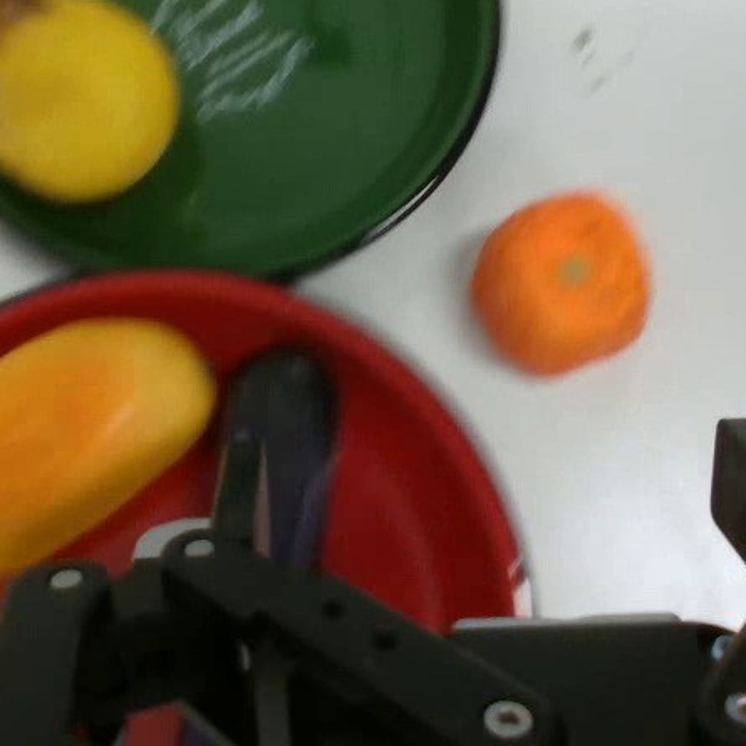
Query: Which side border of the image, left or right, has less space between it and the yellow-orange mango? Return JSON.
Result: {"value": "left"}
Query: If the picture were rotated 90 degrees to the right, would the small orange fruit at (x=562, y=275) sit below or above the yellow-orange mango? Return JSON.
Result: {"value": "below"}
